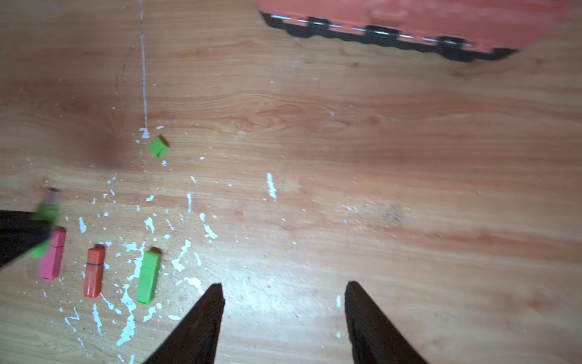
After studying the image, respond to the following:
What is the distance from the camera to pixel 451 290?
0.210 m

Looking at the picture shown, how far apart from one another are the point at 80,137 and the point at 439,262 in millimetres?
462

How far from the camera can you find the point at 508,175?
208 millimetres

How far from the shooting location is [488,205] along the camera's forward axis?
0.685 feet

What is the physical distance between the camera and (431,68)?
221 millimetres

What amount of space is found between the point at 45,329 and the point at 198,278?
0.741 feet

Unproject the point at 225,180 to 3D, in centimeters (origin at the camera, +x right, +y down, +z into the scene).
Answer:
(-7.1, 0.2, 24.6)

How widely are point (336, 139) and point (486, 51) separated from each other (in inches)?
6.26

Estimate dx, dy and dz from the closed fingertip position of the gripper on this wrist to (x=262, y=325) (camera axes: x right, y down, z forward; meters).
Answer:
(-0.026, 0.107, 0.138)

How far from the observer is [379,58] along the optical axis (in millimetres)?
229

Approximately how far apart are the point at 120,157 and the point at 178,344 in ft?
0.920

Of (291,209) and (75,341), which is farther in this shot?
(75,341)

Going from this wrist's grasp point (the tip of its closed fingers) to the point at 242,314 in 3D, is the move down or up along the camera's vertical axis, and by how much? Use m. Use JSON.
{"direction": "down", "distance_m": 0.097}

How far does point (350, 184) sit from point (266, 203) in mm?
97

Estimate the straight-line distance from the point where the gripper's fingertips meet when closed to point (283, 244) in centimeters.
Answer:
14.0

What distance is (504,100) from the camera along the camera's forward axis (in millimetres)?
210

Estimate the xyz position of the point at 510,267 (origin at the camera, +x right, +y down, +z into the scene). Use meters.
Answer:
(0.227, 0.084, 0.205)

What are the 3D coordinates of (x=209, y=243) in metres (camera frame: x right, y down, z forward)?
(-0.091, 0.073, 0.245)

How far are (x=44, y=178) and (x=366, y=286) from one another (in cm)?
43.8

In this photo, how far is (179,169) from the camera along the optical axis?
0.254 m

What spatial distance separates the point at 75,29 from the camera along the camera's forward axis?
28.3 cm

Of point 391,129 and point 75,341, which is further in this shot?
point 75,341

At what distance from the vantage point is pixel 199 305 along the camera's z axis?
79mm

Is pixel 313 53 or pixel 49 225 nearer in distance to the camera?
pixel 313 53

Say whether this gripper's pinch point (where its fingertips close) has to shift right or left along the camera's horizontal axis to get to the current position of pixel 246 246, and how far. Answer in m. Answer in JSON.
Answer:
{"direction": "left", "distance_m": 0.045}
